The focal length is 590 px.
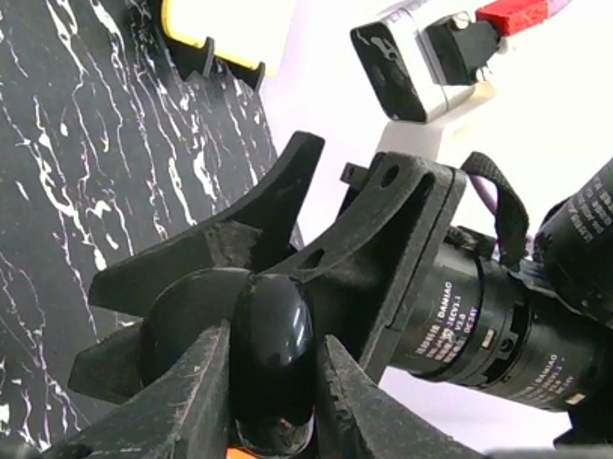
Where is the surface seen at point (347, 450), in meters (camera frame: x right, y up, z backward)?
(0.006, -0.032, -0.083)

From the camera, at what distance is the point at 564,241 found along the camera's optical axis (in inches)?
8.90

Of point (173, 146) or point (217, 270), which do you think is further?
point (173, 146)

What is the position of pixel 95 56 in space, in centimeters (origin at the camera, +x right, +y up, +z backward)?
(-13.7, 11.2, -38.4)

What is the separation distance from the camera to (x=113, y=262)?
1.102 ft

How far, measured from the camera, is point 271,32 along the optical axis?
2.144 ft

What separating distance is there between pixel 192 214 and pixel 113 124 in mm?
98

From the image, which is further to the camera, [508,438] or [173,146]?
[508,438]

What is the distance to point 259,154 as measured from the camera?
657mm

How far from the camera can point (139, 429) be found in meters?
0.082

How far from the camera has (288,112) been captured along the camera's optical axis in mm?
754

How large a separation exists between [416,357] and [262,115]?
1.743ft

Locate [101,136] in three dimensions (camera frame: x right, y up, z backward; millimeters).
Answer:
(-126, 57, -363)

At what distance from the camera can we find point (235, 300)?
151mm

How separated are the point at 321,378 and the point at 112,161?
0.932ft

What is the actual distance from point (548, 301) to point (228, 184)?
35.8cm

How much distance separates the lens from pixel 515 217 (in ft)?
0.722

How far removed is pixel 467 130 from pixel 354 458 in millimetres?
166

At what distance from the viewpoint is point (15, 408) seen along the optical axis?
9.35 inches

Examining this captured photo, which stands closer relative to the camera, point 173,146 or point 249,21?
point 173,146

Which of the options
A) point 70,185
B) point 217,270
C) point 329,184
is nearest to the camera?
point 217,270

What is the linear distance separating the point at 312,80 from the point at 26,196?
51.0 centimetres

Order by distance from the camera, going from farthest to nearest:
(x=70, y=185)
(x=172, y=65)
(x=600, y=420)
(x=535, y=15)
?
(x=172, y=65), (x=70, y=185), (x=600, y=420), (x=535, y=15)
